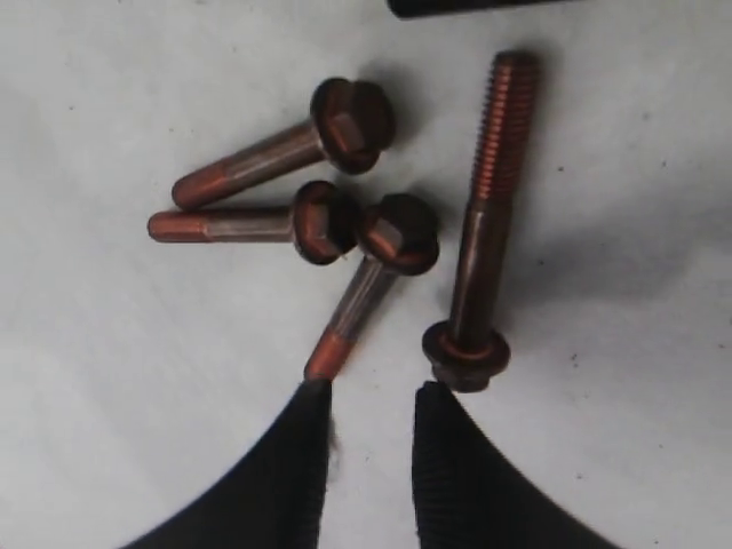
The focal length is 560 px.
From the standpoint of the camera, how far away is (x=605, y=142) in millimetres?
107

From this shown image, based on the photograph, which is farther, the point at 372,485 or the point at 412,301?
the point at 372,485

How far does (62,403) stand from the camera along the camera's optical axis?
0.908 feet

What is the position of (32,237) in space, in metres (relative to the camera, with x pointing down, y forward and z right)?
(-0.005, 0.222, -0.133)

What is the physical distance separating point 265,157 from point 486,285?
0.059 meters

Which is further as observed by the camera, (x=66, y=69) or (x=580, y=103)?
(x=66, y=69)

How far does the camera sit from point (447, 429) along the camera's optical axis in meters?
0.090

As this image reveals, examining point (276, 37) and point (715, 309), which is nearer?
point (715, 309)

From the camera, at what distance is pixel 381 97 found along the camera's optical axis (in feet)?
0.389

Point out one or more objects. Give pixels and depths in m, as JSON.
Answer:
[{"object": "long bolt", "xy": [480, 219], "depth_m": 0.116}]

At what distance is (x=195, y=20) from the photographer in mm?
140

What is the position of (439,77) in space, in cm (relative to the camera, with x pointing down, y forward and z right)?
(-3.6, 11.7, 1.4)

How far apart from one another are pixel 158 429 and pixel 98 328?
0.166 ft

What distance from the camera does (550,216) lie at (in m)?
0.118

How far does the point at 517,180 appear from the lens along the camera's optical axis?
0.375 ft

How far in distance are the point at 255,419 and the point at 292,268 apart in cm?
7.3

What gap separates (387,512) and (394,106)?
0.451ft

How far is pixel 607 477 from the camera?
0.462ft
